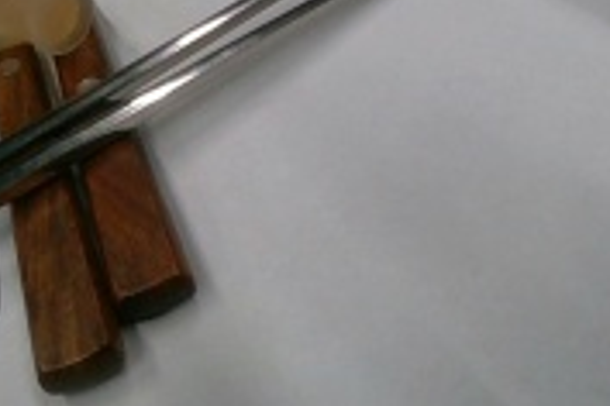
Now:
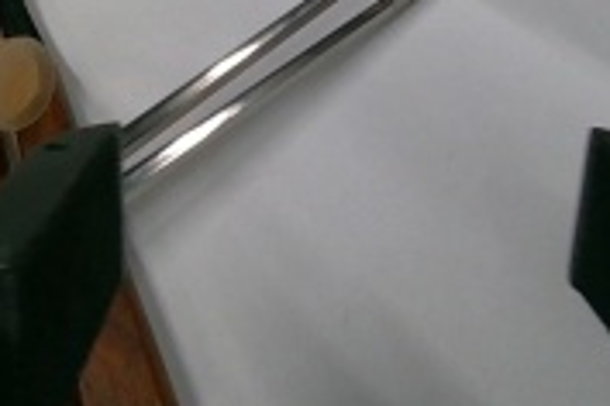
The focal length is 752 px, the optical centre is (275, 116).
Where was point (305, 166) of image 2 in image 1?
[314, 93]
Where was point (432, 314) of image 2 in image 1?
[424, 210]
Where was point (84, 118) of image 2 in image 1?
[116, 56]
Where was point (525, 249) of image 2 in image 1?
[510, 159]
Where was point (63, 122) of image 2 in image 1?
[100, 56]
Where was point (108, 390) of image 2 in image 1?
[130, 259]
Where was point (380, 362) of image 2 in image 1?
[376, 248]
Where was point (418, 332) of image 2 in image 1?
[411, 224]
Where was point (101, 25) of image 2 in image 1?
out of view
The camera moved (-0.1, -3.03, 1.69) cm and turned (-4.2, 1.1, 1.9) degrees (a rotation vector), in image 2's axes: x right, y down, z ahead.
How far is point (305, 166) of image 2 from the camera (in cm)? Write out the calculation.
Match in image 1: (314, 93)
Lens distortion: small
Corrected for the turn = (314, 93) rotated by (4.2, -1.1, -1.9) degrees = (298, 37)
Shift in y = 37 - 166 = -129 px
Pixels from centre = 37 - 116 = -79 px
Depth = (focal length * move down - pixels from centre * move ahead) / shift = (752 * (-3.03) - (-79) * 1.69) / (-129) = (-2278.56 - (-133.51)) / (-129) = -2145.05 / (-129) = 16.6 cm
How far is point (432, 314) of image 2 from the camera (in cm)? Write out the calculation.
Match in image 1: (424, 210)
Lens distortion: small
Corrected for the turn = (424, 210) rotated by (4.2, -1.1, -1.9) degrees = (410, 150)
Shift in y = 150 - 314 = -164 px
Pixels from centre = 150 - 116 = 34 px
Depth = (focal length * move down - pixels from centre * move ahead) / shift = (752 * (-3.03) - 34 * 1.69) / (-164) = (-2278.56 - 57.46) / (-164) = -2336.02 / (-164) = 14.2 cm
